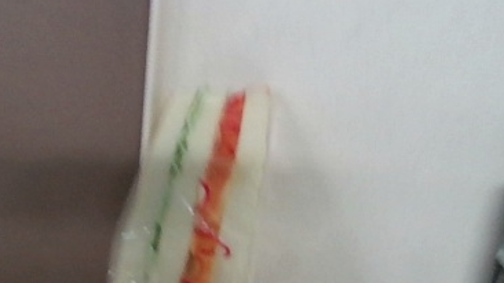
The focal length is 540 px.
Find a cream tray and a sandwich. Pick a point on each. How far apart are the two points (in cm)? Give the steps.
Cream tray: pixel (389, 83), depth ≈ 24.0 cm
Sandwich: pixel (186, 247), depth ≈ 20.6 cm
Offset in the image plane ≈ 11.6 cm
Depth offset = 24.0 - 20.6 = 3.4 cm
Distance = √(offset in the image plane² + depth offset²) = √(11.6² + 3.4²) = 12.1 cm
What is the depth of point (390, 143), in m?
0.246
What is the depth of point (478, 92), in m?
0.233
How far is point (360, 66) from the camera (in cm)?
24.1
